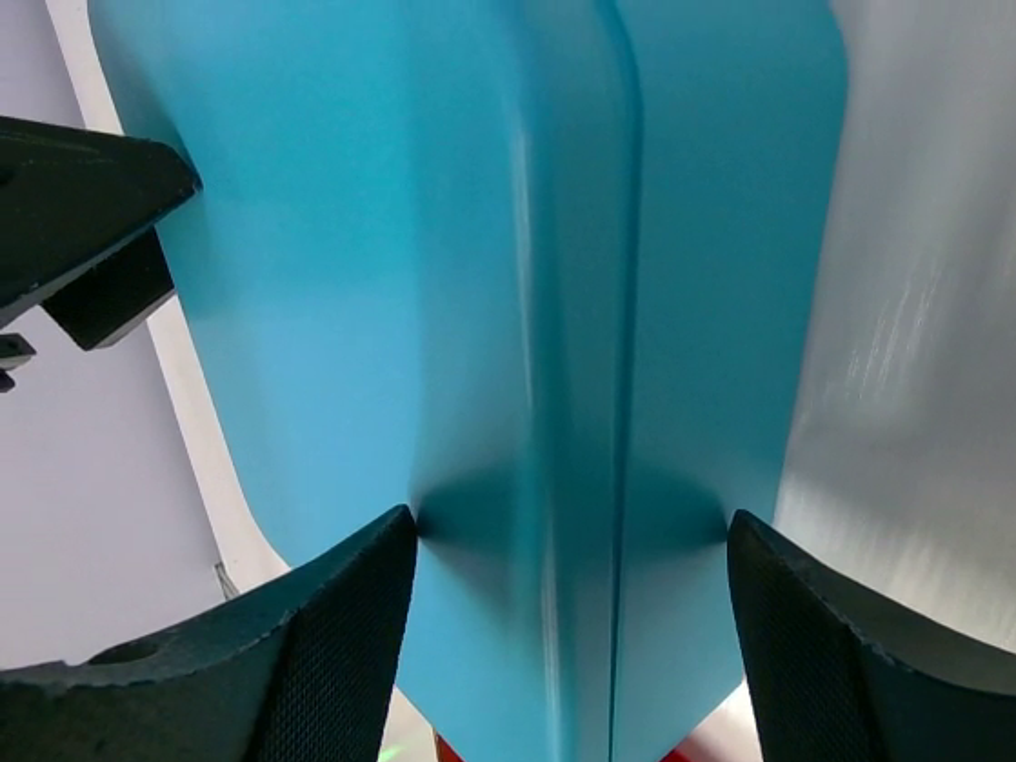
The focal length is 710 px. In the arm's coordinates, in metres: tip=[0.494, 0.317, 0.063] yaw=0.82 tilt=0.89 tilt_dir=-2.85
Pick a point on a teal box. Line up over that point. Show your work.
Teal box: at (495, 253)
Where the gripper would land: (571, 521)
Error right in the image ≈ 0.018 m, ignoring height (the point only appears left of the landing spot because of the viewpoint)
Error up in the image ≈ 0.064 m
Image right, in the arm's axes = (cos(yaw), sin(yaw)) = (cos(0.82), sin(0.82)) = (0.682, 0.731)
Image up, in the arm's axes = (-sin(yaw), cos(yaw)) = (-0.731, 0.682)
Move = error right · image right + error up · image up = 0.018 · (0.682, 0.731) + 0.064 · (-0.731, 0.682) = (-0.035, 0.057) m
Target = tip + move = (0.494, 0.317) + (-0.035, 0.057) = (0.459, 0.374) m
Distance to move = √((-0.035)² + 0.057²) = 0.067 m
Lined up before the move (within 0.02 m)? 0.067 ≥ 0.02, so no
